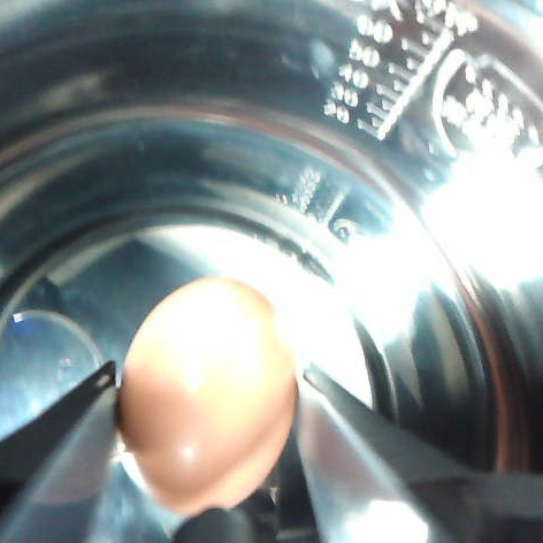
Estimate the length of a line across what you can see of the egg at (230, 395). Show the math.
Real span ≈ 4.3 cm
Opposite edges: (119, 395), (296, 395)
Span in the image = 296 - 119 = 177 px
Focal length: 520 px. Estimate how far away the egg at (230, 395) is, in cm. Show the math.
Depth = focal length * real span / span in the image = 520 * 4.3 / 177 = 12.6 cm
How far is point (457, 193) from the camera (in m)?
0.14
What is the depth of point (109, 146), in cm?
18.1
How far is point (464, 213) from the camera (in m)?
0.14
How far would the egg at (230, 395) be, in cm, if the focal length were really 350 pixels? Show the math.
Depth = focal length * real span / span in the image = 350 * 4.3 / 177 = 8.5 cm
